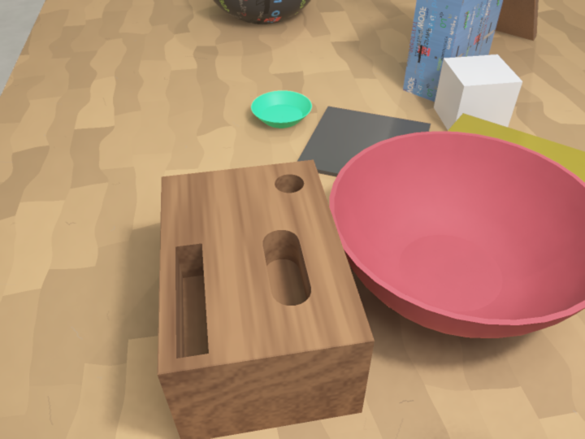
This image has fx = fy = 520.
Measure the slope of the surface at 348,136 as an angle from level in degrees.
0°.
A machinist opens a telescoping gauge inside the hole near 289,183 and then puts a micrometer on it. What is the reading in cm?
1.7 centimetres.
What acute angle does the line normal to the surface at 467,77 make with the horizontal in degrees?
90°.
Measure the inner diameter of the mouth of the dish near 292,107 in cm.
5.3 centimetres.
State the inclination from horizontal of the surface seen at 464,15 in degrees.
89°.
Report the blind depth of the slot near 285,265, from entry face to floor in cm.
2.3 centimetres.
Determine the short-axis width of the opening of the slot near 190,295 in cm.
1.4 centimetres.
